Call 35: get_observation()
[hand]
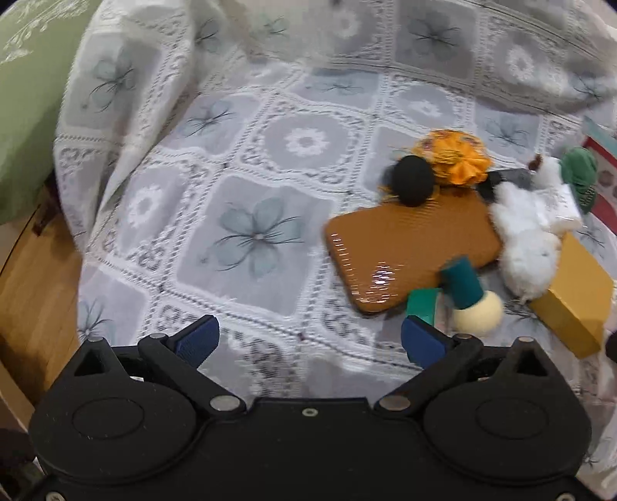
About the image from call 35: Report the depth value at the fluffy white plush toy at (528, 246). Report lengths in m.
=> 0.165
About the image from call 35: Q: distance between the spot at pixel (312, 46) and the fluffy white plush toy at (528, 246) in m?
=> 0.381
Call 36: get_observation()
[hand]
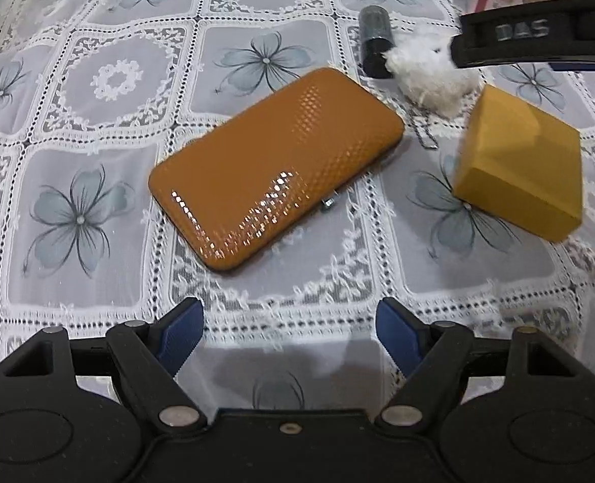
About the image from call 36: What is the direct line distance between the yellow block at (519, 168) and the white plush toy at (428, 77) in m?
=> 0.085
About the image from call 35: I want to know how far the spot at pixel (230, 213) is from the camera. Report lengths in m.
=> 0.233
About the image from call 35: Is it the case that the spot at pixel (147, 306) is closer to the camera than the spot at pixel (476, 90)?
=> Yes
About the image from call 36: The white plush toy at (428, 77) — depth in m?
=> 0.222
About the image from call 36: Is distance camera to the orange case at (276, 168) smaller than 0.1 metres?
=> No
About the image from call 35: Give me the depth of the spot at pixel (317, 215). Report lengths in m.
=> 0.234
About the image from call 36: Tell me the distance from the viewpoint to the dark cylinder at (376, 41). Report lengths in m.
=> 0.249
